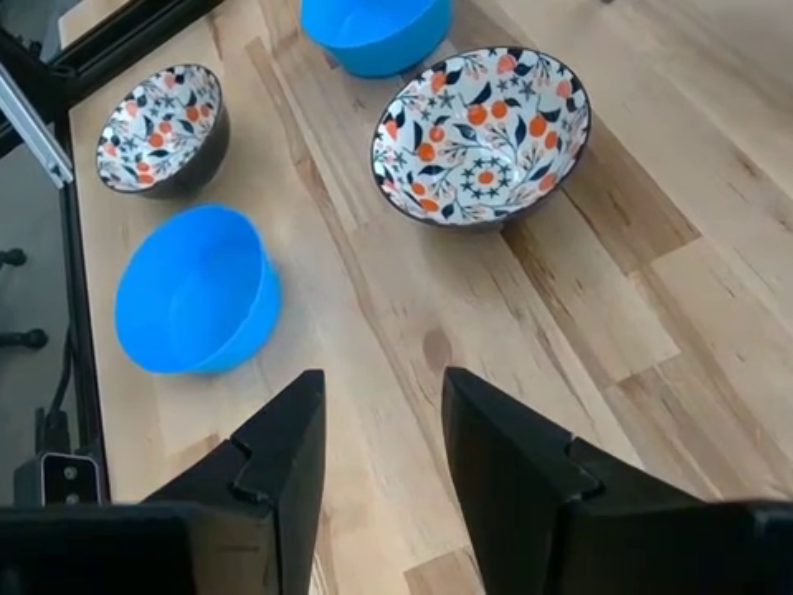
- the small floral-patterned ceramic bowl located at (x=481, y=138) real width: 120 mm
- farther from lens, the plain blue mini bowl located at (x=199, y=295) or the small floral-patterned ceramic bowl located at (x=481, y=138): the plain blue mini bowl
